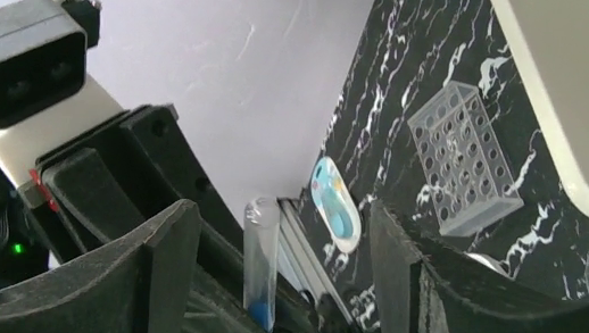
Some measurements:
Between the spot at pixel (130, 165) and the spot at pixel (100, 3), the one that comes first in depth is the spot at pixel (130, 165).
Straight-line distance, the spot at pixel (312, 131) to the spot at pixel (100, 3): 14.5 inches.
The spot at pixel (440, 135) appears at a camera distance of 19.3 inches.
